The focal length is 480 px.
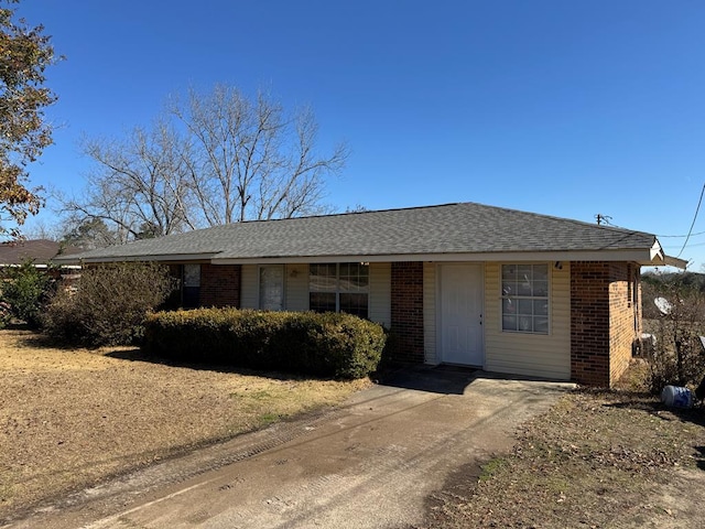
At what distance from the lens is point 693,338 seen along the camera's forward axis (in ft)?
26.7

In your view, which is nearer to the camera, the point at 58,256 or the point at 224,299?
the point at 224,299

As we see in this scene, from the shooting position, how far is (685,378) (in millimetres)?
8008

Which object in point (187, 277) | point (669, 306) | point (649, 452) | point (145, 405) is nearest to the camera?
point (649, 452)

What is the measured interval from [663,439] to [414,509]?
12.5ft

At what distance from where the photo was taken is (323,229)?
15078 millimetres

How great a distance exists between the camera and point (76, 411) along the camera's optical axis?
675 cm

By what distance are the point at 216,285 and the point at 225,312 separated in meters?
4.03

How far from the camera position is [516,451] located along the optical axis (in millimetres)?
5441

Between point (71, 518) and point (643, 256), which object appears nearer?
point (71, 518)

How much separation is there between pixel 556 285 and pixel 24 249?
30.2 metres

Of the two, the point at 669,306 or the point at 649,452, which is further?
the point at 669,306

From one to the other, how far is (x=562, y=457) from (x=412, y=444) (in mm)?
1638

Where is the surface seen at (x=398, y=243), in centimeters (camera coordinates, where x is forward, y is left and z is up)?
(1130, -107, 50)

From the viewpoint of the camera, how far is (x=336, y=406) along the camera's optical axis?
7.43 m

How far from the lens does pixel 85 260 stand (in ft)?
56.4

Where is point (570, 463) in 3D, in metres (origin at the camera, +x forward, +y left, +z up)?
(5.09, -2.30, -2.10)

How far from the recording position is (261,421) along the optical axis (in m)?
6.53

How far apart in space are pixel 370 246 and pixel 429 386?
3924 mm

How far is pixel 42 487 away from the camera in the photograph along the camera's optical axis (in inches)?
172

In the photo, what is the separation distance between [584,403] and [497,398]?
1.30 m

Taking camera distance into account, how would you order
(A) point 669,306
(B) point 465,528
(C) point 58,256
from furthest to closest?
(C) point 58,256 > (A) point 669,306 > (B) point 465,528

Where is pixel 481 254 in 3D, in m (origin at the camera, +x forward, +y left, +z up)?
(9.22, -2.48, 0.20)
